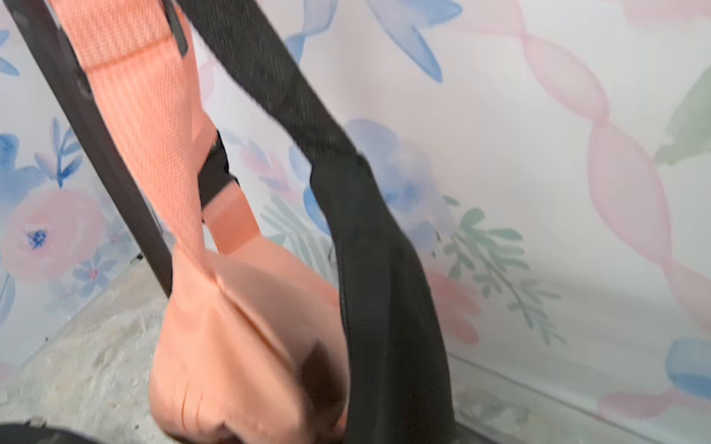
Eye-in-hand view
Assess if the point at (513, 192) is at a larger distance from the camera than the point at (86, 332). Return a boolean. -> false
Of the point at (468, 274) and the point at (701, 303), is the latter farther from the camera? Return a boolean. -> false
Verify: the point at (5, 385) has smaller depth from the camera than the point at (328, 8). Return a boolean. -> false
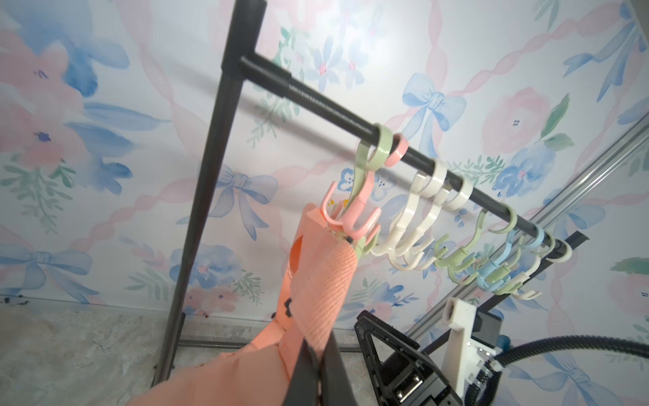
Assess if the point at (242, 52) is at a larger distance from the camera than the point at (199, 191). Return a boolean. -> false
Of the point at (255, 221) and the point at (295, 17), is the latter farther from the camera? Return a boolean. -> false
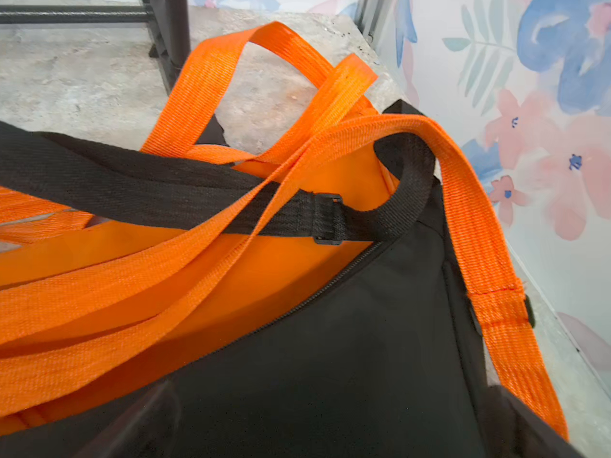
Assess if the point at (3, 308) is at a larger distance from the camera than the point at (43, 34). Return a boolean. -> false
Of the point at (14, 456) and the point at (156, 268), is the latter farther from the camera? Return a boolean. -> true
